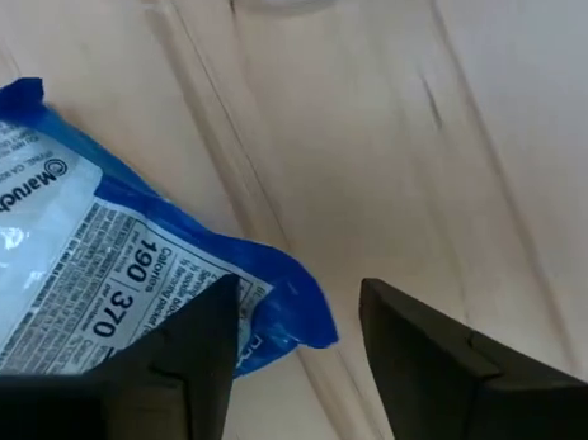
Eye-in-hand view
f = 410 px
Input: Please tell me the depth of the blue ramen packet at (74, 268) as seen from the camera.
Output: ~9.3 centimeters
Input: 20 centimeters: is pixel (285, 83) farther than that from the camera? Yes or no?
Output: no
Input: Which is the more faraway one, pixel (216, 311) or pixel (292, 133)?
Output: pixel (292, 133)
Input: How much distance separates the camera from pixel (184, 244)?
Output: ~9.7 centimeters
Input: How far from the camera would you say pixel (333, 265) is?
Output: ~12.6 centimeters
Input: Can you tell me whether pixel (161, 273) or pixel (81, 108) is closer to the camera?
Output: pixel (161, 273)
